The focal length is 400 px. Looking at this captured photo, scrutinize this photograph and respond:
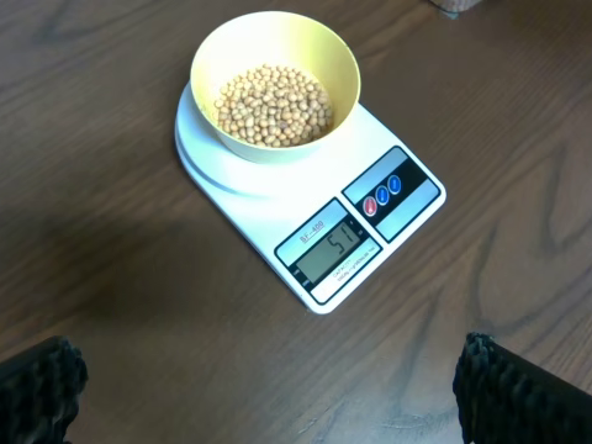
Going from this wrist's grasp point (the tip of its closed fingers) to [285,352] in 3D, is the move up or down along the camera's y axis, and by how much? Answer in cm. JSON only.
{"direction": "down", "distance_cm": 6.1}

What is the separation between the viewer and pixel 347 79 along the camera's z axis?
29.6cm

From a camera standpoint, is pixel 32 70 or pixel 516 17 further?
pixel 516 17

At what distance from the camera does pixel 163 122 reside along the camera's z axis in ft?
1.154

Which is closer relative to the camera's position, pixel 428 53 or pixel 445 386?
pixel 445 386

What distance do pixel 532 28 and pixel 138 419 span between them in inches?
20.29

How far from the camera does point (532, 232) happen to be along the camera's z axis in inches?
13.60

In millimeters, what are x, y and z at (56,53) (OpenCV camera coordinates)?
(-231, -162, 370)

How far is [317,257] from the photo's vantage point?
11.87 inches

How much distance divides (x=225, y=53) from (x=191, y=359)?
9.01 inches

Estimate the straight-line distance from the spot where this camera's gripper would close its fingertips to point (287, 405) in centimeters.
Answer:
20.8

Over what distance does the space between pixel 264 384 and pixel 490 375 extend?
8.79 inches

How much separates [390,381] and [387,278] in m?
0.076

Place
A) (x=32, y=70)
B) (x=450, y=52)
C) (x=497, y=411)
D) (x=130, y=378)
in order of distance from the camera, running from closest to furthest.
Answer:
(x=497, y=411), (x=130, y=378), (x=32, y=70), (x=450, y=52)

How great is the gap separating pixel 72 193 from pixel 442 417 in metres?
0.333

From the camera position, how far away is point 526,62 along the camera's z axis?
1.353 ft

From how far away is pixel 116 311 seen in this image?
0.291m

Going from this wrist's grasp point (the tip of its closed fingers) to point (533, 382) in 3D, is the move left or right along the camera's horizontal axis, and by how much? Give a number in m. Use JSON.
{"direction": "right", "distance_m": 0.050}

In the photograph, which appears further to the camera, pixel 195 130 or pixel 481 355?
pixel 195 130

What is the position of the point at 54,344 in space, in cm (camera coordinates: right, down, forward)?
(-5.2, 2.7, 8.3)

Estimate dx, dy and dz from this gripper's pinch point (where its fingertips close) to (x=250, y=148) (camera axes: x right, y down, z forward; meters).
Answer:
(-0.024, -0.082, 0.168)

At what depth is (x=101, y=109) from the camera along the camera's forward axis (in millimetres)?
352

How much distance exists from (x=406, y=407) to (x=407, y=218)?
0.139 meters

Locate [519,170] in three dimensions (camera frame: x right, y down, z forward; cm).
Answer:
(19.8, -4.5, 36.6)

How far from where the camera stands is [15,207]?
313 mm

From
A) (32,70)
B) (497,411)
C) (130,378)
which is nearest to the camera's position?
(497,411)

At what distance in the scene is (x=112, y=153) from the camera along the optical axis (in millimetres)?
337
